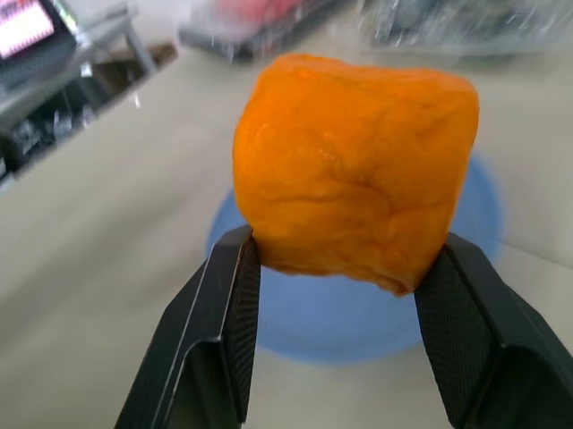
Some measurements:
1. Camera distance of the spot seen at (354, 171) (mm)?
about 69 mm
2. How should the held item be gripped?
Gently, to avoid squashing it
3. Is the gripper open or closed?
The gripper is partly open, with its fingers apart around an object.
4. Check whether point (315, 13) lies at a greater depth than point (354, 111).
yes
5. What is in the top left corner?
A dark device with a lit screen
